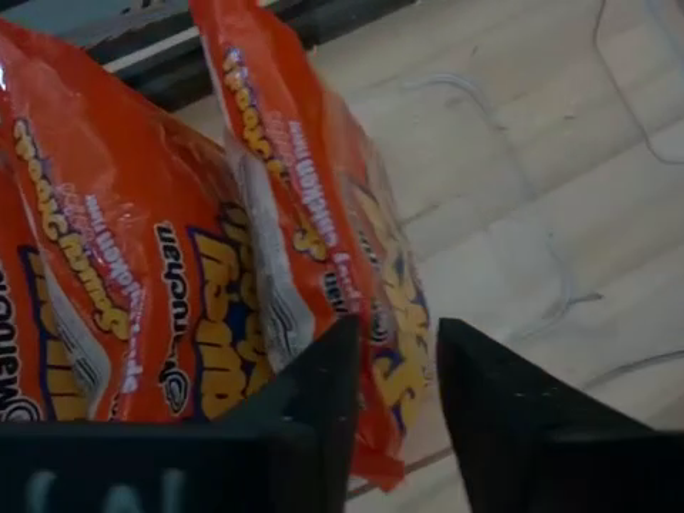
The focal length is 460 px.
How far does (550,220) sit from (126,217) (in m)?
0.19

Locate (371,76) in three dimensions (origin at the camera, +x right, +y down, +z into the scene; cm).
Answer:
(1.5, -9.3, 23.8)

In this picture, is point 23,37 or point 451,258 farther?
point 451,258

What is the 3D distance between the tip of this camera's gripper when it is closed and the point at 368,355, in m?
0.009

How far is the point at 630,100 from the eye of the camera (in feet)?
0.79

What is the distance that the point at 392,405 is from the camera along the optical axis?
0.11 meters

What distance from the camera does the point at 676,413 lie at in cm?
20.9

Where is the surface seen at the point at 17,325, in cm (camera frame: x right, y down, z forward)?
(-8.0, 1.7, 11.6)

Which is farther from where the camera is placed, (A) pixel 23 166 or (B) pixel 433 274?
(B) pixel 433 274

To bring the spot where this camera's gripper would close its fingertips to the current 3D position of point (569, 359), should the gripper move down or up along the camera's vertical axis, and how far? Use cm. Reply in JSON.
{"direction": "down", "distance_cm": 2.9}

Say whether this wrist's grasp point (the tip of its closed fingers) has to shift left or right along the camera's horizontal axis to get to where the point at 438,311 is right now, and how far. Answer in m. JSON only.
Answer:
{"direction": "right", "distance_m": 0.030}

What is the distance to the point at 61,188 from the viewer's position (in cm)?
11.4

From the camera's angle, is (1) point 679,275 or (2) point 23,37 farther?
(1) point 679,275

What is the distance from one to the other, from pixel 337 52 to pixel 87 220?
17.2cm

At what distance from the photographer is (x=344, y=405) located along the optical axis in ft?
0.24

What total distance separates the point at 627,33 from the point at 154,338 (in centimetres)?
28.8

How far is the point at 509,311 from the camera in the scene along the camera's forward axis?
0.22m

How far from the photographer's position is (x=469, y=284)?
21.9 centimetres

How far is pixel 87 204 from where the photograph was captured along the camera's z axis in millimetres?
113

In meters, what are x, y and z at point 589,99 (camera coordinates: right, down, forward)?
(0.133, -0.085, 0.241)

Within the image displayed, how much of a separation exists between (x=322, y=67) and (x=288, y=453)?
0.23 meters

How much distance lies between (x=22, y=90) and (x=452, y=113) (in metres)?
0.18

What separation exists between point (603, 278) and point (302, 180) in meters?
0.18

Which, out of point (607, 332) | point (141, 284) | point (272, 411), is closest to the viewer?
point (272, 411)

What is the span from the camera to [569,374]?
0.21 m

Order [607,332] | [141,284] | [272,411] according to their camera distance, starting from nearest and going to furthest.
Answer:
[272,411], [141,284], [607,332]

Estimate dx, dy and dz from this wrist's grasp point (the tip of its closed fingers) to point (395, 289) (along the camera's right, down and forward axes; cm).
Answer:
(0.0, -1.1, 1.8)
